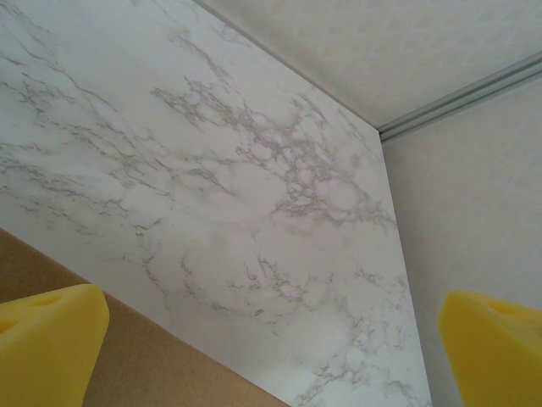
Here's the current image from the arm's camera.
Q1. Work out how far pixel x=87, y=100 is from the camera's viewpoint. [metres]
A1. 0.292 metres

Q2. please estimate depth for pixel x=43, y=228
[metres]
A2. 0.241 metres

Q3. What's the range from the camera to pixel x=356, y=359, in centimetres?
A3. 46.6 centimetres

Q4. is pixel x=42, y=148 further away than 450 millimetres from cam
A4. no

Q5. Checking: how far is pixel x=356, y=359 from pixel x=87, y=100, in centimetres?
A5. 45.7 centimetres

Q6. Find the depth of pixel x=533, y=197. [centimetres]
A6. 59.5 centimetres

